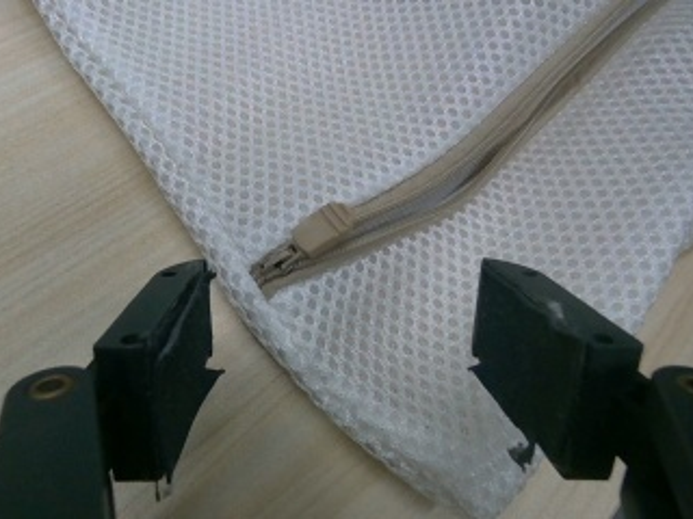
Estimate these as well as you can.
The point at (663, 178) appears at a camera distance of 0.161 m.
From the lens, the point at (659, 338) is about 0.148 m away.
Along the camera's viewing axis, the point at (35, 230) is 0.121 m out.
The Euclidean distance from the point at (663, 178) to the point at (20, 165) measures 0.199 m.
From where the picture was taken, the point at (89, 55) is about 0.145 m away.
The distance from the camera to the point at (319, 132) is 0.152 m.
The z-distance from the camera to the point at (20, 165) is 0.127 m.
In this image, the depth of the point at (289, 446) is roughly 0.113 m.
